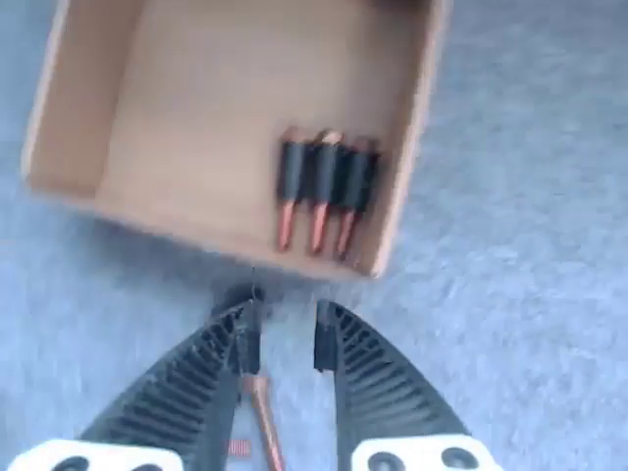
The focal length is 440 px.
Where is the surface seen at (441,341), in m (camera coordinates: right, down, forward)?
(0.083, 0.071, 0.278)

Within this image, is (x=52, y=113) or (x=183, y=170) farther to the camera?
(x=183, y=170)

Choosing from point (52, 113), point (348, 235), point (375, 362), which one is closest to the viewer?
point (375, 362)

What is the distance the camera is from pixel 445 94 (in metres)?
0.282

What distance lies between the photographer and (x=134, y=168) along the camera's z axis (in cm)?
28.5

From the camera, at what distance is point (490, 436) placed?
0.277m

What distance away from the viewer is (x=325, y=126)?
28.2cm

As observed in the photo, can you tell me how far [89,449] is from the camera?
72mm

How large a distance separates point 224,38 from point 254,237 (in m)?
0.128

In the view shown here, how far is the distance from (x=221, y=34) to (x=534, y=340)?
0.273 metres

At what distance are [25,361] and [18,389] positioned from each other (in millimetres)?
19

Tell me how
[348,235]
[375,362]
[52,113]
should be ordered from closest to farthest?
[375,362] < [52,113] < [348,235]

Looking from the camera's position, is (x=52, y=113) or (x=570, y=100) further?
(x=570, y=100)

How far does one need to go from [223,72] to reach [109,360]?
198 millimetres

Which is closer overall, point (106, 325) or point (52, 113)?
point (52, 113)

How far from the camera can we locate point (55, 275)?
29.3cm

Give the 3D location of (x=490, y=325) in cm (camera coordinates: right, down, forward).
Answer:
(11.3, 6.1, 27.7)

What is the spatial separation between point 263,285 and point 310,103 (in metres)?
0.119

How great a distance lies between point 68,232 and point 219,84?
13.7 cm

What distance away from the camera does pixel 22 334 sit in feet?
0.959

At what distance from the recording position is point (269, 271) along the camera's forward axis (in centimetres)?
28.4

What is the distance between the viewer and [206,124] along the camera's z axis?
0.285 metres

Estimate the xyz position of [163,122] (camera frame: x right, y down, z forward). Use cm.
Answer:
(-9.2, -6.7, 28.6)
